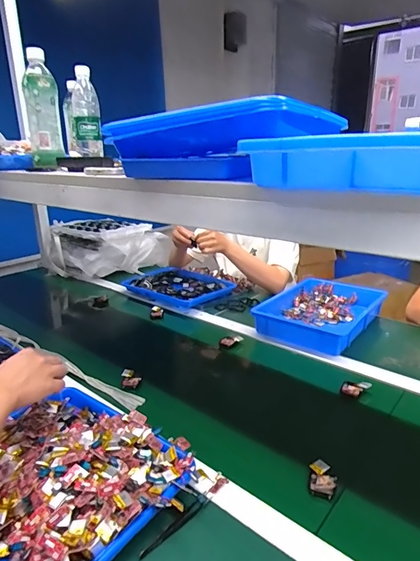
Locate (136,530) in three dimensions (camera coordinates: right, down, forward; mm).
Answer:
(-86, 294, 458)

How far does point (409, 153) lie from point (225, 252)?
0.893 m

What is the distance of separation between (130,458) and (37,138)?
22.68 inches

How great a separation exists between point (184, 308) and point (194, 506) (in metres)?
0.642

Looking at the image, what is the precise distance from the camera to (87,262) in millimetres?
1349

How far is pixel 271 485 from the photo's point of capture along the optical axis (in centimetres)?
89.2

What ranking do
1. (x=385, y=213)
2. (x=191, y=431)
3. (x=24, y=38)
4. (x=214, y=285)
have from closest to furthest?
1. (x=385, y=213)
2. (x=191, y=431)
3. (x=214, y=285)
4. (x=24, y=38)

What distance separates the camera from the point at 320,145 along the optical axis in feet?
1.073

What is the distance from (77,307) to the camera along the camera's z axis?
1.461 metres

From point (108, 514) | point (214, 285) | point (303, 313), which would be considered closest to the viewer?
point (108, 514)

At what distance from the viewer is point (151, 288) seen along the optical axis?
120.4cm

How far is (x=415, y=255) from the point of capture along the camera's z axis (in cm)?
32.2

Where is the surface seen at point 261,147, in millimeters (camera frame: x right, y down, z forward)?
(46, -120, 351)

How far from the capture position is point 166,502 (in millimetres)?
475

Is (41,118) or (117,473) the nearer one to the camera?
(117,473)

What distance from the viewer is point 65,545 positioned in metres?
0.414

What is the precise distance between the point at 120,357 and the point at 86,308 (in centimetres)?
23.7

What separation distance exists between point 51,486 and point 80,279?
0.999m

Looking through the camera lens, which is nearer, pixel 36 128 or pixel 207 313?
pixel 36 128

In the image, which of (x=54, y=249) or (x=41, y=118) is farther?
(x=54, y=249)

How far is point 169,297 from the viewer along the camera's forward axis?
3.764ft

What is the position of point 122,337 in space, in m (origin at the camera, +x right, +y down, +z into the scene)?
(-0.289, 0.189, 1.283)

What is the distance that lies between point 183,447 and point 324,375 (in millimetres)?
355
